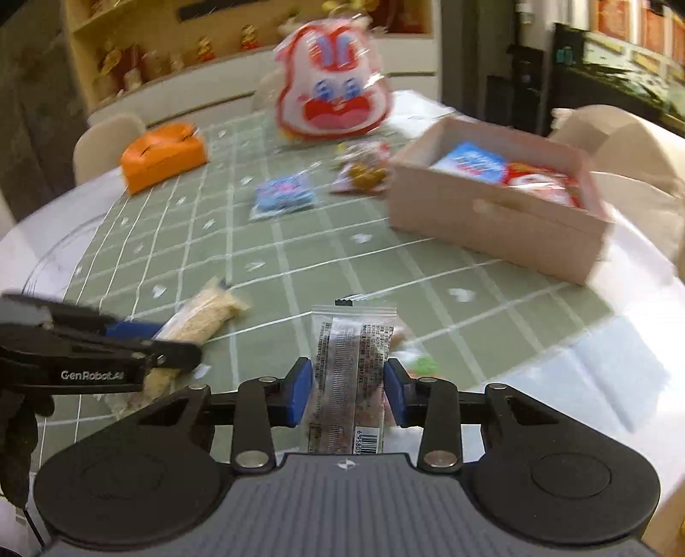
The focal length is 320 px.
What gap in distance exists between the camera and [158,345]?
161 millimetres

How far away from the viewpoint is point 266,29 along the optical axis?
1.124 meters

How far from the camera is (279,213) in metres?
0.336

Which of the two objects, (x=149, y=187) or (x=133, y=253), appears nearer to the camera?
(x=133, y=253)

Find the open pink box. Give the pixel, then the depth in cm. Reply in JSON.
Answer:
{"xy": [492, 223], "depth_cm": 23.8}

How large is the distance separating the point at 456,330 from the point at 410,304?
0.039 m

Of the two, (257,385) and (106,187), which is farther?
(106,187)

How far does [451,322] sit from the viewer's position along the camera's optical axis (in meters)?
0.215

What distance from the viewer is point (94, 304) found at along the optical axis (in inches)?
10.20

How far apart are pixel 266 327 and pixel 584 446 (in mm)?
208

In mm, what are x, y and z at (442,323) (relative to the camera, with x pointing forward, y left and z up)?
(215, -67, -23)

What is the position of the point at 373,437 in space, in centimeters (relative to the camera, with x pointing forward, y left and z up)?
(12.0, -1.1, -6.0)

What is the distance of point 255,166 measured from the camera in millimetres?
445

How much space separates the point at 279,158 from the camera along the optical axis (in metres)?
0.458

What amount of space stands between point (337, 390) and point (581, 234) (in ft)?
0.720

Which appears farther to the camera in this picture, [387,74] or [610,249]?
[387,74]

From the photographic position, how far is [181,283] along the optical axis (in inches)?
10.56

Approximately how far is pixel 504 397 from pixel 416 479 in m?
0.040

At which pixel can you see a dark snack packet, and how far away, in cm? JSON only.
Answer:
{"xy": [351, 343], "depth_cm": 13.2}
